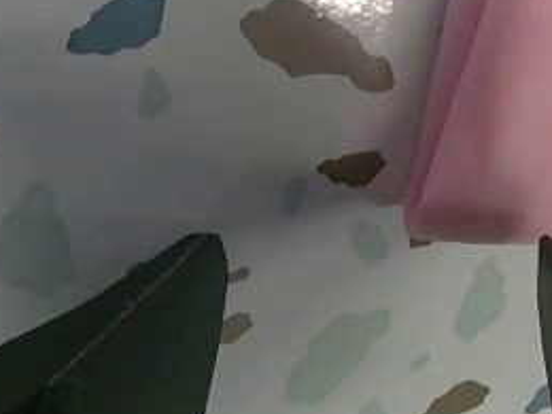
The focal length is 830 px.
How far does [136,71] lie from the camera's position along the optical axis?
13.5cm

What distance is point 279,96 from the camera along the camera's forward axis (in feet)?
0.475

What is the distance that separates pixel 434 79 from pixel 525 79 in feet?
0.057

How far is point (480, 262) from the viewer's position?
18.1 cm

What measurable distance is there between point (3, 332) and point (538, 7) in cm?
10.8

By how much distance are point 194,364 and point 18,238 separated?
0.037m

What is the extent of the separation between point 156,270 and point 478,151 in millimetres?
63

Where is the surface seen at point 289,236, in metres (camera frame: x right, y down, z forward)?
(0.003, 0.005, 0.161)

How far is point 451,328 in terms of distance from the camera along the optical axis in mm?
189

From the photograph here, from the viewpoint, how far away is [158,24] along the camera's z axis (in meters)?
0.132

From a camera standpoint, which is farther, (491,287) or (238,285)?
(491,287)

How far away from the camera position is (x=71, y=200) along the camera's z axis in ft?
0.472

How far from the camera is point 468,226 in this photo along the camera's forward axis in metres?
0.159

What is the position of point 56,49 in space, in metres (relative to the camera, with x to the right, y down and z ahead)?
(-0.033, -0.024, 0.130)

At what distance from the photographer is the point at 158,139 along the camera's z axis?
14.2 cm

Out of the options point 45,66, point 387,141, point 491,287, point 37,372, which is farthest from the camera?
point 491,287

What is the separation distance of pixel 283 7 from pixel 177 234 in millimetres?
45

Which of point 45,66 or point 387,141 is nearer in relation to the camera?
point 45,66

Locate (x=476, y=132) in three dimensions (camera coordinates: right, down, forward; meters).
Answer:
(0.037, -0.014, 0.149)

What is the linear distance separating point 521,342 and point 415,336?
32mm

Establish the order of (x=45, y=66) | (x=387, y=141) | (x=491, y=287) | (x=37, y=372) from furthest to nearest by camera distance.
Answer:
1. (x=491, y=287)
2. (x=387, y=141)
3. (x=45, y=66)
4. (x=37, y=372)

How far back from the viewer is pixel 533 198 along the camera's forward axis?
0.516ft

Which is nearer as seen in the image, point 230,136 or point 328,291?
point 230,136
